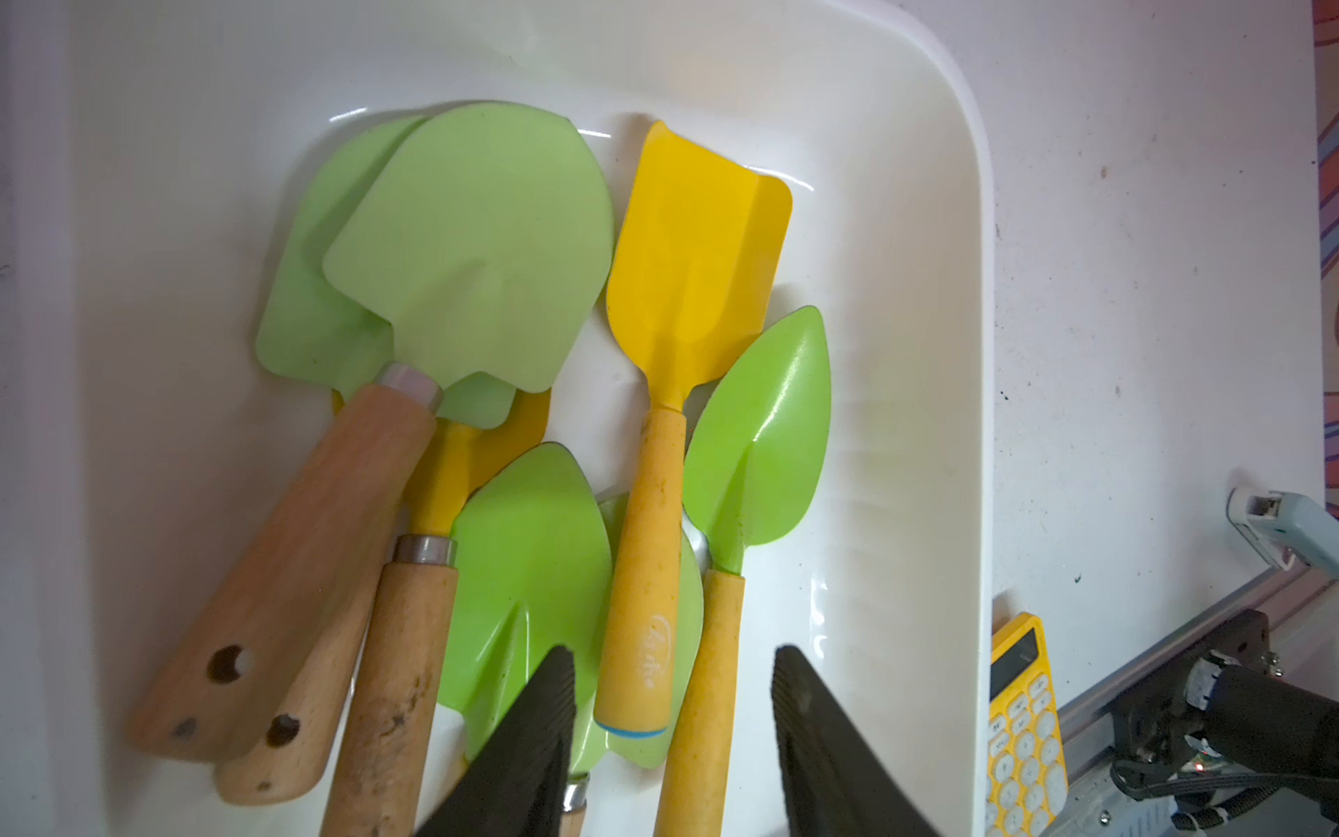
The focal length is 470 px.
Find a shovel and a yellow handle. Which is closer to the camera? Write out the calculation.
Shovel: pixel (708, 213), depth ≈ 18.1 cm
Yellow handle: pixel (644, 600), depth ≈ 15.3 cm
Compare the depths: 15.3 < 18.1
Closer: yellow handle
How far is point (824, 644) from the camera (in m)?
0.224
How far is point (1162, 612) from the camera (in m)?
0.340
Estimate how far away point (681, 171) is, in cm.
17.6
